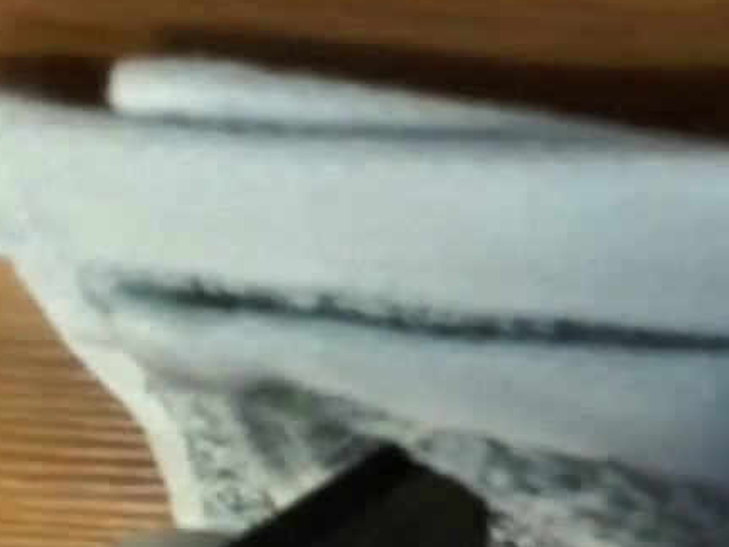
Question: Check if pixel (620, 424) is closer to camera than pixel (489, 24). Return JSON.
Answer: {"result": false}

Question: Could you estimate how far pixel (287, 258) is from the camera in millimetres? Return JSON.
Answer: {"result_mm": 116}

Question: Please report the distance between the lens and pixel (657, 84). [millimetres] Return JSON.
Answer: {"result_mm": 104}

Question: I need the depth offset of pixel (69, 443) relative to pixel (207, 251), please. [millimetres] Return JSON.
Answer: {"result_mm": 45}

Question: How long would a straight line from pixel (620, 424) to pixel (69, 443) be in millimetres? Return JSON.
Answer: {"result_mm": 73}

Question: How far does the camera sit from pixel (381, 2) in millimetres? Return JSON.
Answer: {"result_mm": 102}

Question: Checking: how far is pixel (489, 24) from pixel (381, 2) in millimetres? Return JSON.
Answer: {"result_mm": 9}

